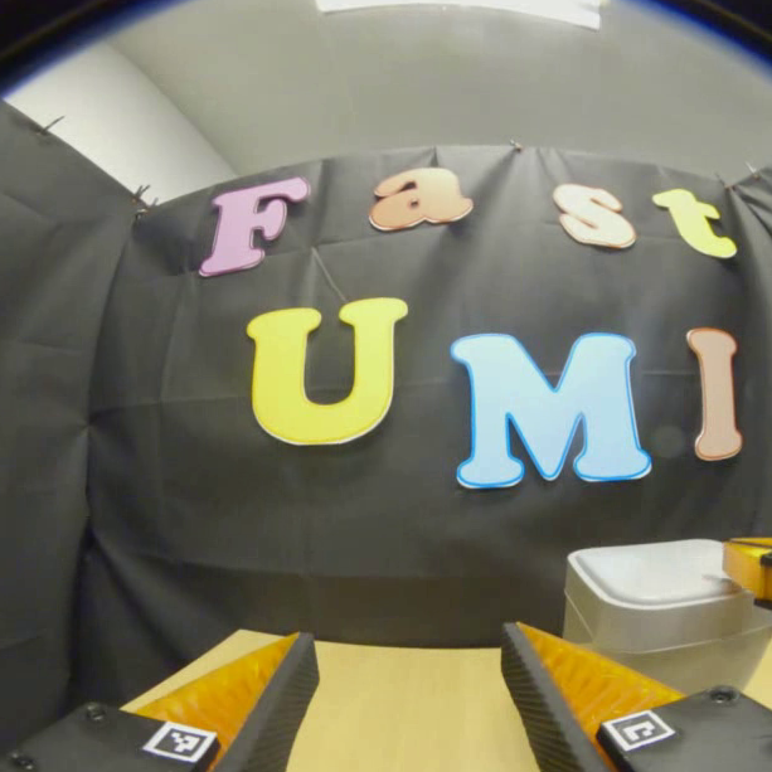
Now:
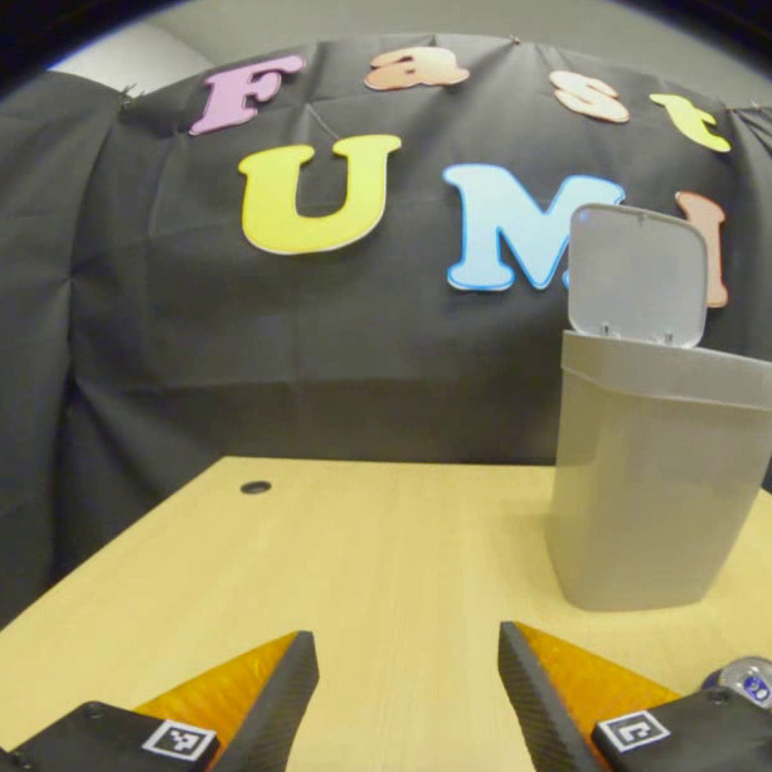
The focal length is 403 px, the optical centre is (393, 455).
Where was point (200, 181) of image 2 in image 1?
[211, 340]
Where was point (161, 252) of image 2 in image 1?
[175, 422]
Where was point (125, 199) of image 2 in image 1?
[142, 356]
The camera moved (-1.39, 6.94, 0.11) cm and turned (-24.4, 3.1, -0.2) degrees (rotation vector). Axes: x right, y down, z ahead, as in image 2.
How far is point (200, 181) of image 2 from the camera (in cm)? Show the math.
In image 1: (211, 340)
Lens distortion: too large to triangulate
Estimated depth ≈ 43.1 cm
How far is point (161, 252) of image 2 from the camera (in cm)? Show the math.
In image 1: (175, 422)
Lens distortion: too large to triangulate
Estimated depth ≈ 48.1 cm
